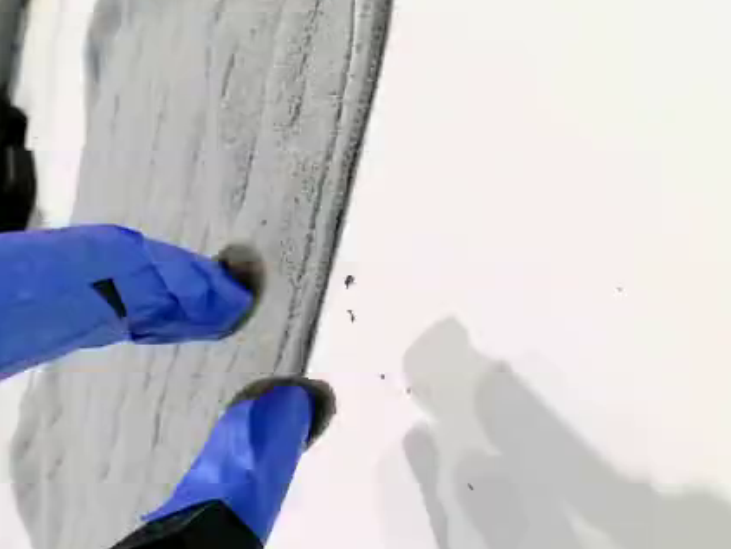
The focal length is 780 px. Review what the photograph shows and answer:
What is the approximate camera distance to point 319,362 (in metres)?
0.186

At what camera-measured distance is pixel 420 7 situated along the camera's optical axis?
0.580ft

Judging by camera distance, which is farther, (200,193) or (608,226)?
(200,193)

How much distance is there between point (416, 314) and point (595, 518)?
57mm

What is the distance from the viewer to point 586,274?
125mm

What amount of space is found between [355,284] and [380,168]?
2.7 cm

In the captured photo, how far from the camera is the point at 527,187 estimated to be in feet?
0.456

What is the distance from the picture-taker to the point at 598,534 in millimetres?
115

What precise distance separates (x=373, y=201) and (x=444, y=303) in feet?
0.124

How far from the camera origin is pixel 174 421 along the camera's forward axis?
24.3cm

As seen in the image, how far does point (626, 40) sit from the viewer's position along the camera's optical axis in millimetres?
125

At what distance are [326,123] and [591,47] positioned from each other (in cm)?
7.8

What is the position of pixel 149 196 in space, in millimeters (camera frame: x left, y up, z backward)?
(83, 30, -302)

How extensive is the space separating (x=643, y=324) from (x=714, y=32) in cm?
4.2

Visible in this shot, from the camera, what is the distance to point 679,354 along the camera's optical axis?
4.29 inches

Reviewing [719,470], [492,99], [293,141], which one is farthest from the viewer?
[293,141]

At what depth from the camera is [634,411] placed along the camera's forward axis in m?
0.114

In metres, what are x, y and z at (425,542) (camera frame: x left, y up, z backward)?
(-0.011, -0.051, -0.145)

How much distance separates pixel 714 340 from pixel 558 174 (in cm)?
4.1

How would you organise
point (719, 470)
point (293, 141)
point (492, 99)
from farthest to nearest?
point (293, 141)
point (492, 99)
point (719, 470)

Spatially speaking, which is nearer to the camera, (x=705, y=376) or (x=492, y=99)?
(x=705, y=376)

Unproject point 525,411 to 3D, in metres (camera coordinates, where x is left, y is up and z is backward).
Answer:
(-0.027, -0.023, -0.131)

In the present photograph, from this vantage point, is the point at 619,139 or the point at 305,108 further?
the point at 305,108
